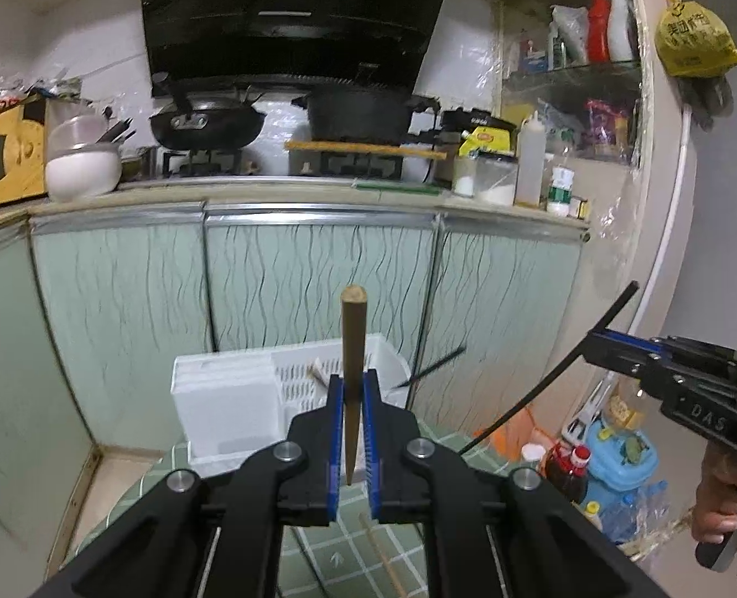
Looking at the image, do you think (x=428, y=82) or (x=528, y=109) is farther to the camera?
(x=428, y=82)

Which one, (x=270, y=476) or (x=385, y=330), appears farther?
(x=385, y=330)

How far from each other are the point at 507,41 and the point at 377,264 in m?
1.13

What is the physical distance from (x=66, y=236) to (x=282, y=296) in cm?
49.5

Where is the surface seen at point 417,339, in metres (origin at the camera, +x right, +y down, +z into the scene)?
(0.110, 0.089, 0.755)

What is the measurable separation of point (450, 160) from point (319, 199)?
0.48m

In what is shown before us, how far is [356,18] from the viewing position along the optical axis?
2.448ft

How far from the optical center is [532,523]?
0.163ft

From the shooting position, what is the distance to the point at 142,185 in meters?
0.56

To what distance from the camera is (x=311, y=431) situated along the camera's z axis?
3.41 inches

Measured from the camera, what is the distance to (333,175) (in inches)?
32.70

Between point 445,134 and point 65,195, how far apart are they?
1040mm

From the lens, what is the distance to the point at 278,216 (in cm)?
58.9

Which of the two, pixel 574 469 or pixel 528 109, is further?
pixel 528 109

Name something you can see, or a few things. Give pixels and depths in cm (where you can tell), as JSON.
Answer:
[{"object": "brown wooden chopstick", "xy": [352, 335]}, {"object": "blue container", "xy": [621, 457], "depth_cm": 66.4}, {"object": "black chopstick", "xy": [543, 388]}, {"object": "white utensil holder", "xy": [228, 407], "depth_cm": 29.5}]

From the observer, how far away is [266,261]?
61.7cm

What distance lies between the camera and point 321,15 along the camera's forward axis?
726 mm

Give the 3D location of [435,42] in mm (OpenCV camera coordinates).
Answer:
(262, -949, 980)
